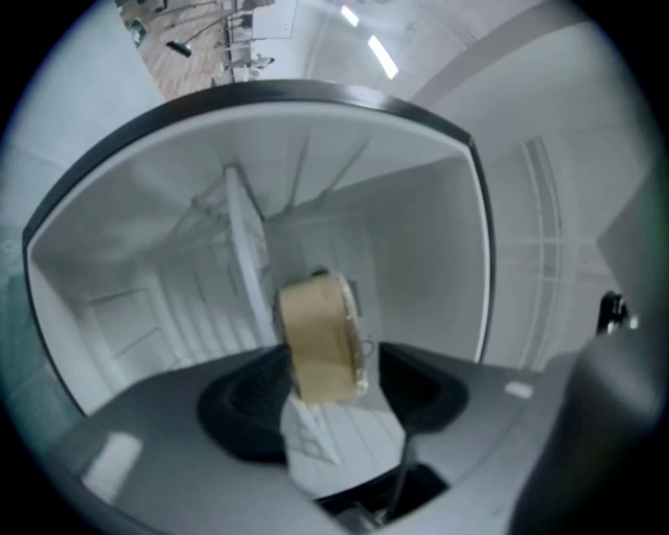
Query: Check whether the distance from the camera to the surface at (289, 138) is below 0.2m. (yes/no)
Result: Yes.
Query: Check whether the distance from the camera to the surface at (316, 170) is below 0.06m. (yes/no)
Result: No.
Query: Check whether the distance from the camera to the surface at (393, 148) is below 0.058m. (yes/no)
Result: No.
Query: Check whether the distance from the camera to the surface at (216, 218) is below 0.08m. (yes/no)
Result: No.
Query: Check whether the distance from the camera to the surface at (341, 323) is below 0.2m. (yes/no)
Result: Yes.
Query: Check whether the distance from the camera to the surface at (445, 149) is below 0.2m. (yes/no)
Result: Yes.
